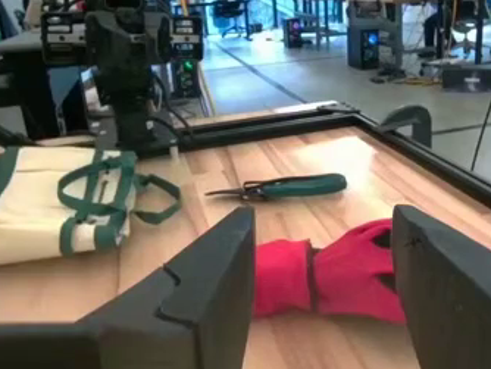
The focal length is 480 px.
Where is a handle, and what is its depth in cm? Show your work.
Location: (305, 185)
Opposite edges: (260, 190), (345, 182)
Size in the image = sqrt((345 - 260)**2 + (190 - 182)**2) = 85 px
Actual size ~ 10.0 cm
Distance = focal length * actual size / size in the image = 480 * 10.0 / 85 = 56.5 cm
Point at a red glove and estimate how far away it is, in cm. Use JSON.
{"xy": [350, 274], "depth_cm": 34.6}
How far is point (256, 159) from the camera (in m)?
0.707
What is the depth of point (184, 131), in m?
0.785
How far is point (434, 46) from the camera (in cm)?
509.5
